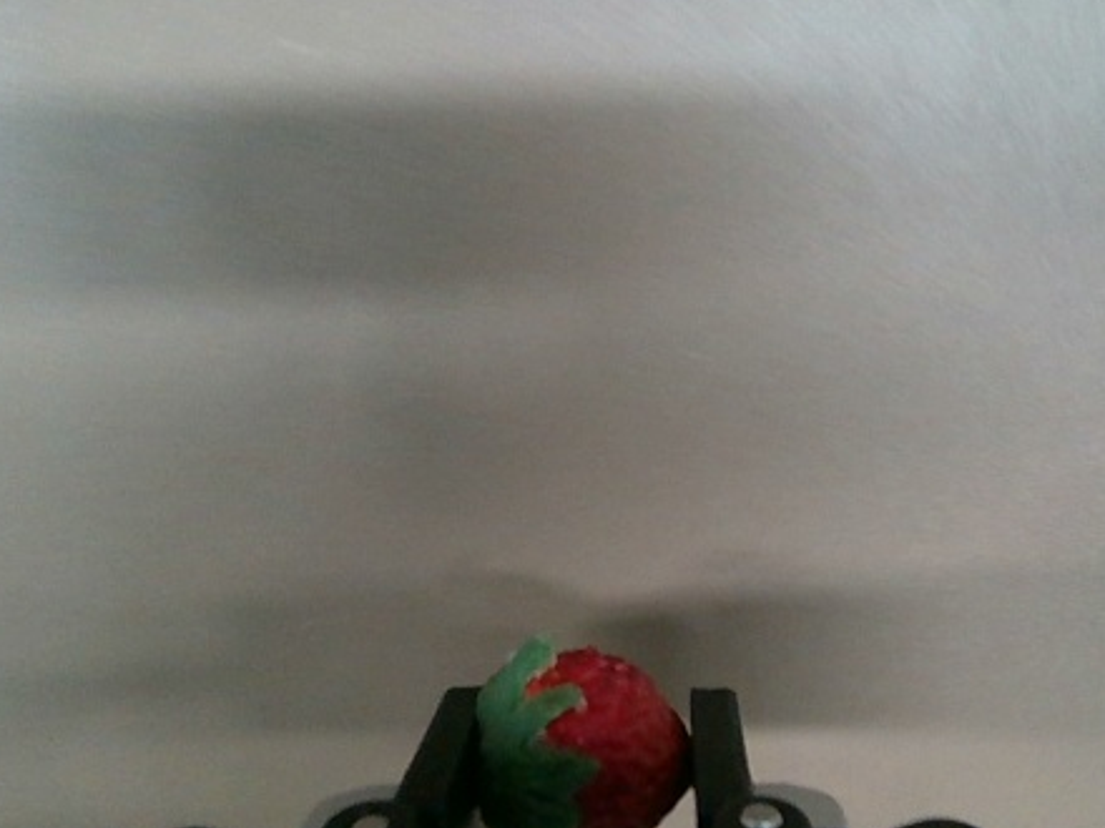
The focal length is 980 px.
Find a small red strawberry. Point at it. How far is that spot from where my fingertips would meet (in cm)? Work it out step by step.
Where the fingertips would meet: pixel (590, 741), depth ≈ 16.4 cm
Small red strawberry: pixel (581, 759), depth ≈ 13.1 cm
Ahead = object depth − fingertip depth = 13.1 − 16.4 = -3.3 cm
Right of the fingertips ≈ 0.1 cm
Down from the fingertips ≈ -1.0 cm
Straight-line distance = √(ahead² + right² + down²) = √((-3.3)² + 0.1² + (-1.0)²) = 3.4 cm
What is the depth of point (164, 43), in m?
0.143
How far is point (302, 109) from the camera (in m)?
0.146
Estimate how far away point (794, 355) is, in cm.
15.6
